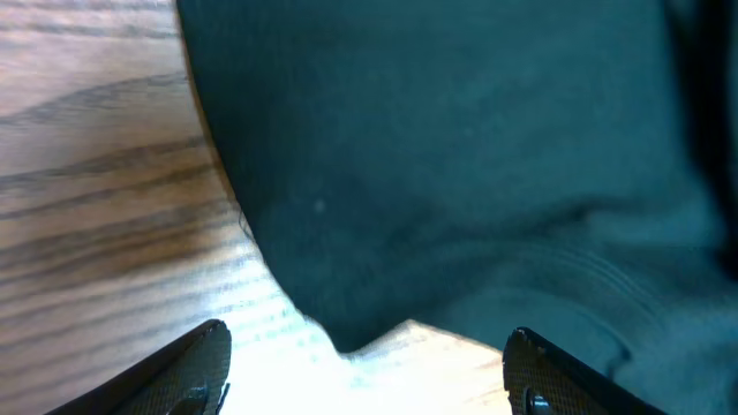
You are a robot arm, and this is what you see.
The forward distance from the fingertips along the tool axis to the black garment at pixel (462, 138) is 6.9 centimeters.
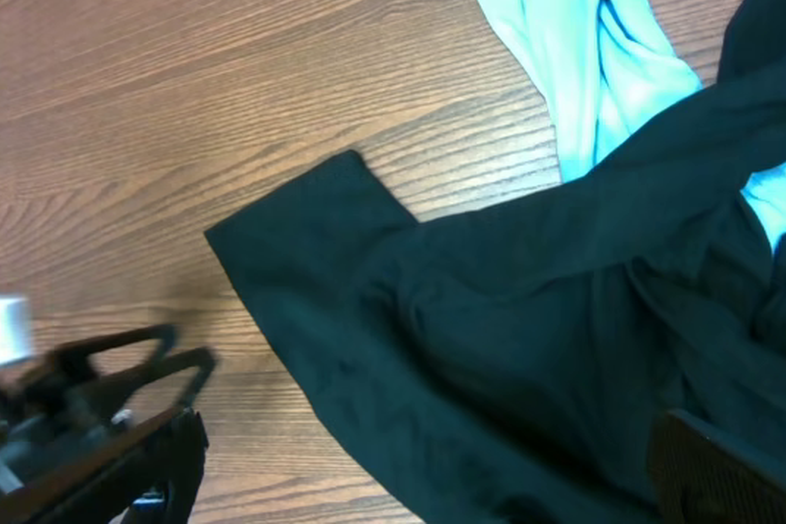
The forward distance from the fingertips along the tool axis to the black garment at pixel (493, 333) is 22.3 centimeters.
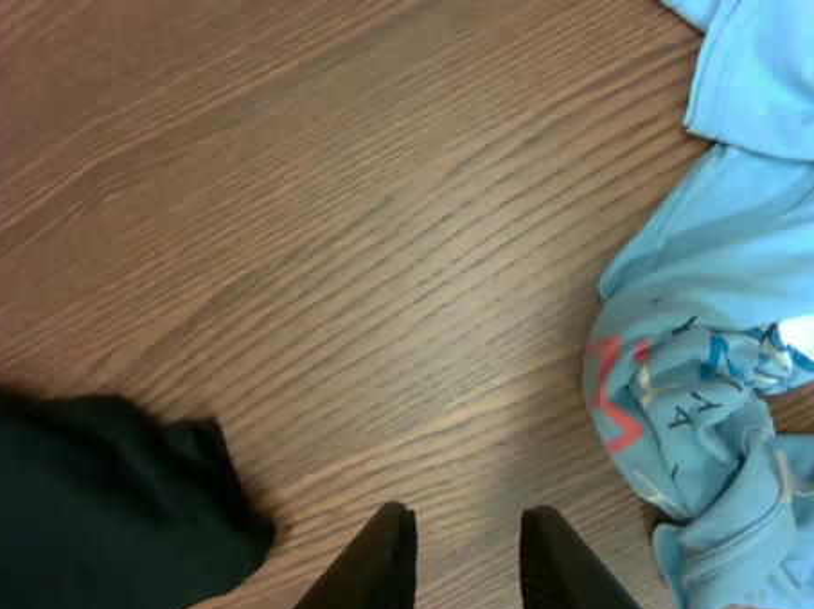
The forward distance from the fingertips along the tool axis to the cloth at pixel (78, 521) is 19.2 centimeters.
